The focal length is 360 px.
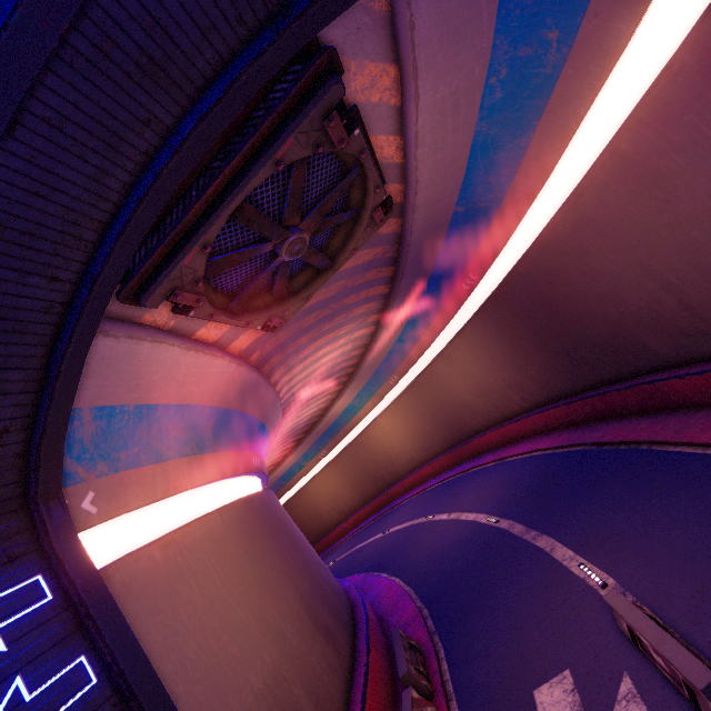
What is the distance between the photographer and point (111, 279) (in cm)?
598

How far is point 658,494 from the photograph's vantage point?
32.1 feet

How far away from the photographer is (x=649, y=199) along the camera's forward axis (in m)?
8.74

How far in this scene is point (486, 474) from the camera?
73.8 ft

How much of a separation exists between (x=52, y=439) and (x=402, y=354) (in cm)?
2313

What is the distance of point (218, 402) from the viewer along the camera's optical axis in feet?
39.2

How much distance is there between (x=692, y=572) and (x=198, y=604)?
1046cm

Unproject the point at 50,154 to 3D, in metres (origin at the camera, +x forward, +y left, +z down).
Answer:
(4.57, 3.92, -2.58)

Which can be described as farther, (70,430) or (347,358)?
(347,358)

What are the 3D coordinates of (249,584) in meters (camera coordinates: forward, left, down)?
(9.64, 2.88, 6.22)

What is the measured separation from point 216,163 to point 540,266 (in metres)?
12.3

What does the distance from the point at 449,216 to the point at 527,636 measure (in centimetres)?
1300

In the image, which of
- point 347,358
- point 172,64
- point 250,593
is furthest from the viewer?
point 347,358

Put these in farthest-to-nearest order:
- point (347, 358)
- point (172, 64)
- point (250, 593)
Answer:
point (347, 358) → point (250, 593) → point (172, 64)

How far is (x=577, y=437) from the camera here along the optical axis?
1664cm

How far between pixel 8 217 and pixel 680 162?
39.6 ft

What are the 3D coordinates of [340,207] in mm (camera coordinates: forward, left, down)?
(10016, 423, -4178)

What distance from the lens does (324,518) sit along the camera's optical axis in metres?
43.9

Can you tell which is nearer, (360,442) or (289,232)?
(289,232)

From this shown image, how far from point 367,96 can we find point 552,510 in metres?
14.4

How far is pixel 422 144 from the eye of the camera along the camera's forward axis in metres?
9.27

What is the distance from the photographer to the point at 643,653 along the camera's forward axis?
6.61 metres
